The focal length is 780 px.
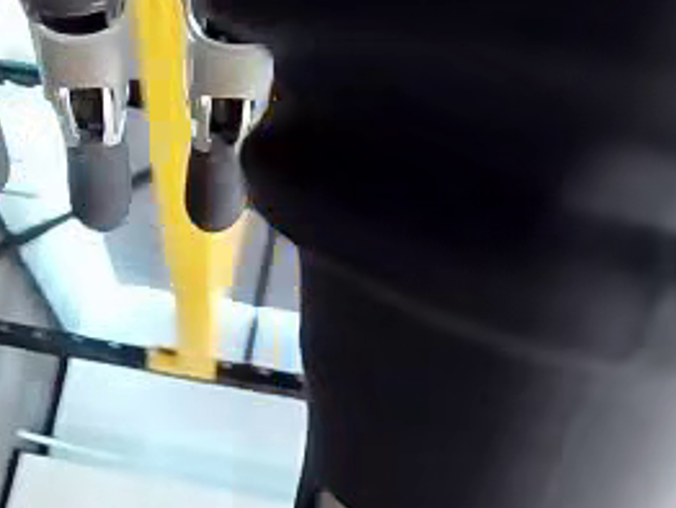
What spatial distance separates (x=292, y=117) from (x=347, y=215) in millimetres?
10

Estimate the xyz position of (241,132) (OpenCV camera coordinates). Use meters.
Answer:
(-0.019, -0.023, 0.150)

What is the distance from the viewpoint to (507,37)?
0.055 metres

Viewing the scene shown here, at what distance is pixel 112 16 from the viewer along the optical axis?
12.8 cm

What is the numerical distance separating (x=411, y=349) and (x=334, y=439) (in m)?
0.018

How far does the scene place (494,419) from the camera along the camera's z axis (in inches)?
2.51

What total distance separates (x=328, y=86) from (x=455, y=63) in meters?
0.011

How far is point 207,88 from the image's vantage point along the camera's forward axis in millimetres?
141

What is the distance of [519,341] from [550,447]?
1.1 cm

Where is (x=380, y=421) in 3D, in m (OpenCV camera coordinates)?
(0.004, 0.015, 0.070)

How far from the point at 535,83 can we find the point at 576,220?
1.0 cm

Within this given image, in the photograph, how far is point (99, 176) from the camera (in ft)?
0.583

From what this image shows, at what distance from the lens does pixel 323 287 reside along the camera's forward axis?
6.8cm

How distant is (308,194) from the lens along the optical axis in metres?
0.064

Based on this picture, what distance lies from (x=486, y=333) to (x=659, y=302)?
0.012 m

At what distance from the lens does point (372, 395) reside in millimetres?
68

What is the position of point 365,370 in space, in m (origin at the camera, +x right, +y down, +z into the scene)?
(0.002, 0.010, 0.067)

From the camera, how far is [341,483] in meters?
0.078
